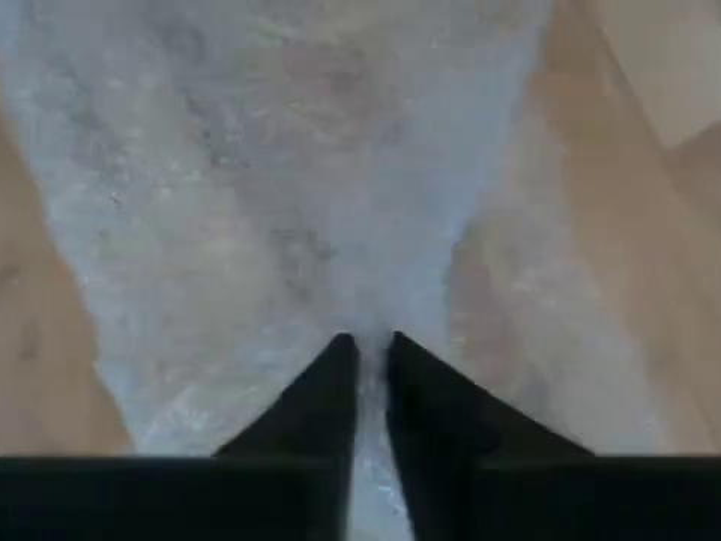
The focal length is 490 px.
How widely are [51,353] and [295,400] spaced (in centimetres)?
9.9

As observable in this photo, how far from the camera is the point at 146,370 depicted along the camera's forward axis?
0.134 m

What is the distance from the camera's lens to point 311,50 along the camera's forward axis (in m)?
0.148

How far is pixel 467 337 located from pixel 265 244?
0.066 metres

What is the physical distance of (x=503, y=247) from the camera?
5.97 inches

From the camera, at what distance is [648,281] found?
0.515 feet

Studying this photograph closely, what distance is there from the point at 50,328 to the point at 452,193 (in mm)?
124

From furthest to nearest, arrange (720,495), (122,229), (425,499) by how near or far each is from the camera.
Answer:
(122,229), (425,499), (720,495)

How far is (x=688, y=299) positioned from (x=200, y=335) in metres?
0.151

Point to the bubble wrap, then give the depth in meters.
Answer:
[302,196], 0.144 meters

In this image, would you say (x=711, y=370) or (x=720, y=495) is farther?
(x=711, y=370)

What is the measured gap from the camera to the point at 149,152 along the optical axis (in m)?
0.139

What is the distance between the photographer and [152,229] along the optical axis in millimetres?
138

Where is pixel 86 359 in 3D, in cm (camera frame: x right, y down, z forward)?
(-7.8, 2.5, 13.2)

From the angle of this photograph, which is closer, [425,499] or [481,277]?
[425,499]

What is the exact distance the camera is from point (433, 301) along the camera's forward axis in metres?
0.147

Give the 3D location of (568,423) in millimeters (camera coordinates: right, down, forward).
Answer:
(62, 46, 149)

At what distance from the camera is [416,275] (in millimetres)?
147
